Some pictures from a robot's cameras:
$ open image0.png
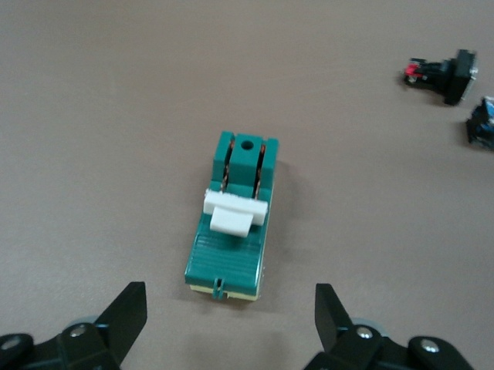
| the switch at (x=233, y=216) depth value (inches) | 7 |
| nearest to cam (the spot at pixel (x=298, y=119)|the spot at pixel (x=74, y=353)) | spot at pixel (x=74, y=353) |
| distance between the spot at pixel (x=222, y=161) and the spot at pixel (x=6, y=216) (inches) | 7 |
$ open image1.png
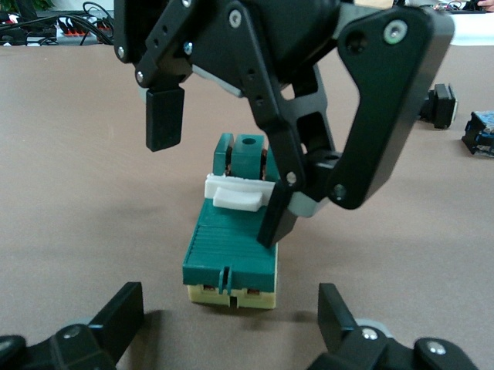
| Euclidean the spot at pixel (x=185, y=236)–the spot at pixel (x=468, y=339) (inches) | 6 |
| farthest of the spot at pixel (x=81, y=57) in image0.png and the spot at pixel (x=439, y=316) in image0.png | spot at pixel (x=81, y=57) in image0.png |
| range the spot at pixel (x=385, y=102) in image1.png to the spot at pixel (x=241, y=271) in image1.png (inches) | 4 |
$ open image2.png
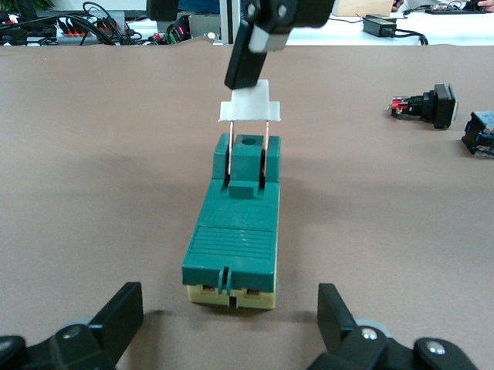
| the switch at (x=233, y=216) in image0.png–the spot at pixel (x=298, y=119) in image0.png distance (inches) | 6 |
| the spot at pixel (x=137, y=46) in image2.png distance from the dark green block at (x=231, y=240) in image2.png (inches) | 26 |
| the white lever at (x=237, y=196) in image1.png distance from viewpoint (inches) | 6 |
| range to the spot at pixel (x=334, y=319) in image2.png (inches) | 5 |
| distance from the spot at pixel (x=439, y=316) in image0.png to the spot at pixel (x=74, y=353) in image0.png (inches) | 8 |
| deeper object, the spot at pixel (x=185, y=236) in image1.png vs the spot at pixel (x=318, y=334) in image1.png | spot at pixel (x=185, y=236) in image1.png |
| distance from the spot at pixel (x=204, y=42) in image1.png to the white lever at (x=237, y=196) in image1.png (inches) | 3 |
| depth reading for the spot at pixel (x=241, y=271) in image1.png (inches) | 5 |
